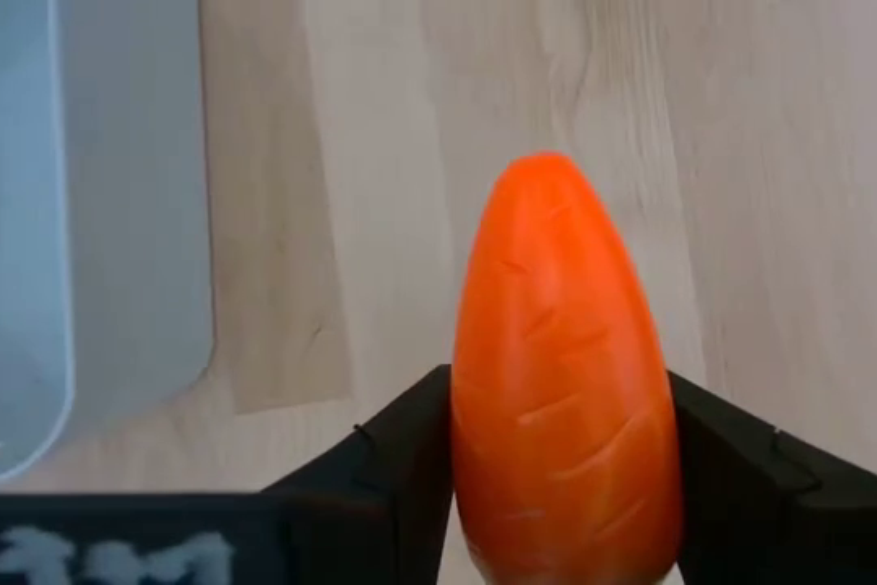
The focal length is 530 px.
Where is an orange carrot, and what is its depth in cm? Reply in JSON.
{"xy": [564, 372], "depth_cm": 8.2}
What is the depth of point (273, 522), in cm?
3.5
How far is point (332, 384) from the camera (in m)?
0.217
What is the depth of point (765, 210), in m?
0.222
